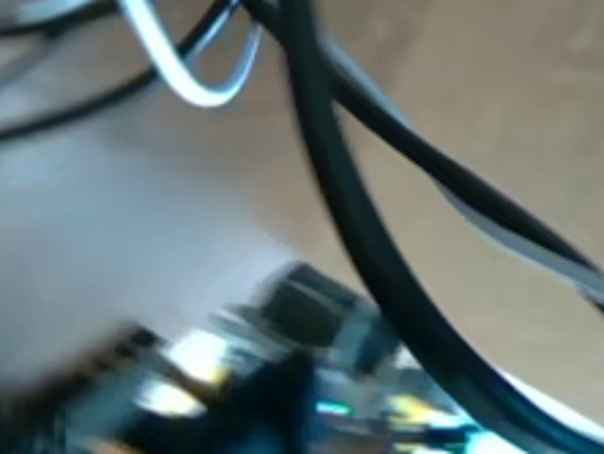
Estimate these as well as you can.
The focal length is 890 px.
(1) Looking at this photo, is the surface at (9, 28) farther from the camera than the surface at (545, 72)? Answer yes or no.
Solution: No
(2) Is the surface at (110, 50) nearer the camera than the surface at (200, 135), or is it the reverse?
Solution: Should be the surface at (110, 50).
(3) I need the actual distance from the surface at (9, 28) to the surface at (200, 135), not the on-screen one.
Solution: roughly 21.4 cm
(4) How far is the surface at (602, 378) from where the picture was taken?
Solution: The surface at (602, 378) sits about 89.7 cm away.
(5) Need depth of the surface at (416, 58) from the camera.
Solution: 87.9 cm.
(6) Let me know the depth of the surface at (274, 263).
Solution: Approximately 89.5 cm.
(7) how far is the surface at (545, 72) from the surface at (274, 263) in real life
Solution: It comes to 32.3 cm.
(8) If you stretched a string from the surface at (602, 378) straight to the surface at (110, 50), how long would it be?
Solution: I get 66.6 cm.
